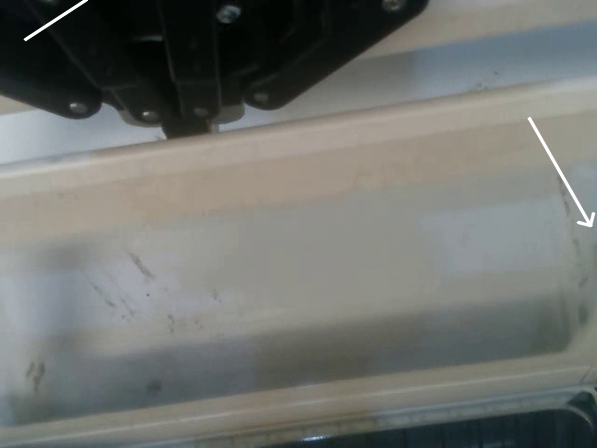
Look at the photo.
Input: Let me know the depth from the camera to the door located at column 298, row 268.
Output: Roughly 371 millimetres.
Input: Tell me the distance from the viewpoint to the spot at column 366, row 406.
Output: Roughly 367 millimetres.
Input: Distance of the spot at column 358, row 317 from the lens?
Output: Roughly 383 millimetres.
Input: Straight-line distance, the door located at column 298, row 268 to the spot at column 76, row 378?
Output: Roughly 173 millimetres.
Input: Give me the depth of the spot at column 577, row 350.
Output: Roughly 371 millimetres.
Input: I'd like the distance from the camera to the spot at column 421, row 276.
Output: Roughly 375 millimetres.
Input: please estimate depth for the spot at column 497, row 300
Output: Roughly 382 millimetres.
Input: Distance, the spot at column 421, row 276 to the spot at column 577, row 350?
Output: Roughly 111 millimetres.
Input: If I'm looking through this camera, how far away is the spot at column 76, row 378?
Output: Roughly 393 millimetres.
